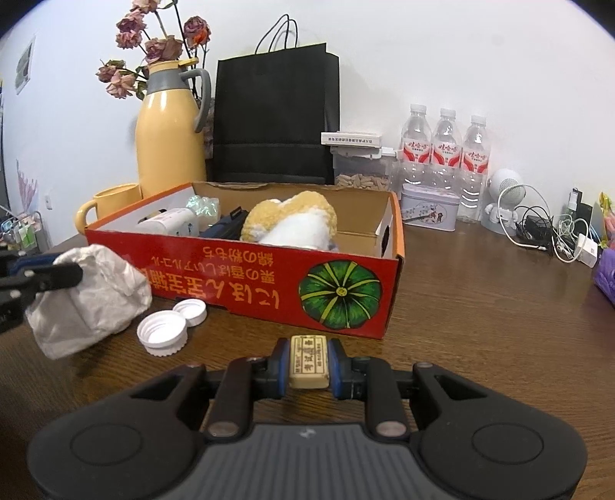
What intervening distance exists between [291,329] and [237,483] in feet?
0.619

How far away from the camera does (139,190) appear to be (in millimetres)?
457

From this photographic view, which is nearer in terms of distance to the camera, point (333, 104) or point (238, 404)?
point (238, 404)

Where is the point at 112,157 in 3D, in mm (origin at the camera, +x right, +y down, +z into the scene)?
(-720, -441, 801)

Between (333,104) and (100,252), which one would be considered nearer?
(100,252)

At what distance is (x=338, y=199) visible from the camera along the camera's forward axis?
398 millimetres

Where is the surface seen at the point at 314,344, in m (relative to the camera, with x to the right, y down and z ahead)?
(0.003, 0.032, 0.133)

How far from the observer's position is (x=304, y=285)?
0.208 metres

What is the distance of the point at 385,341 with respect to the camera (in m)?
0.218

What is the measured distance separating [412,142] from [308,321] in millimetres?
447

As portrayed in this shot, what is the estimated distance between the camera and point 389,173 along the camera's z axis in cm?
46.7

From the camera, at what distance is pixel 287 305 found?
0.223m

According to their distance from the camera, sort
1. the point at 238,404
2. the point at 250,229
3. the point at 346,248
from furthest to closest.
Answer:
the point at 346,248 > the point at 250,229 > the point at 238,404

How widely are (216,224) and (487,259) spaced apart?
14.81 inches

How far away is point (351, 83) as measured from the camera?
509 mm

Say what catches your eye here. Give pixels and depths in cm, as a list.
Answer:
- box (246,286): 22.3 cm
- tile (309,361): 12.3 cm
- cloth (90,294): 17.0 cm

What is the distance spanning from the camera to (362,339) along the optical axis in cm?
22.0

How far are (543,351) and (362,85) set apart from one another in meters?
0.582
